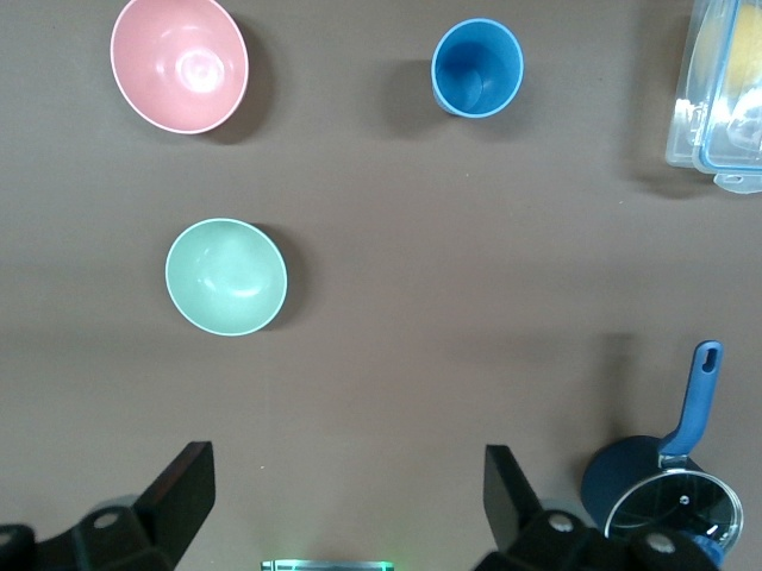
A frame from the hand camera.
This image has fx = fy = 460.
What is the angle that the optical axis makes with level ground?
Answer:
75°
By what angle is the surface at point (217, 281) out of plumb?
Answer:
86°
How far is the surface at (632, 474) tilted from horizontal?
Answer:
76°
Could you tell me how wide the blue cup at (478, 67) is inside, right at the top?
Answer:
0.067 metres
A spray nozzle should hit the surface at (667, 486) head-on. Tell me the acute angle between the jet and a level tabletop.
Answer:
88°
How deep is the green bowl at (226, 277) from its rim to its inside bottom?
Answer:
0.025 metres
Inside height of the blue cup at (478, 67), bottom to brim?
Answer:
0.082 metres
